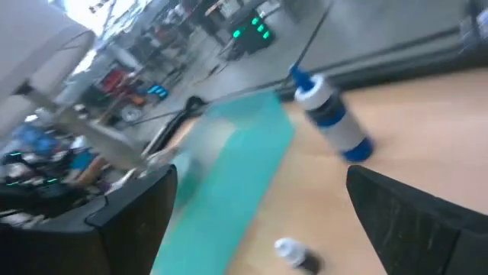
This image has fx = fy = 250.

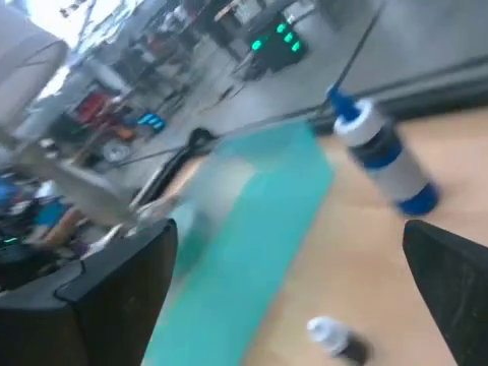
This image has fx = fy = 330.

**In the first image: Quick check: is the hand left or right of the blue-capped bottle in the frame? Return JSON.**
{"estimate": "left"}

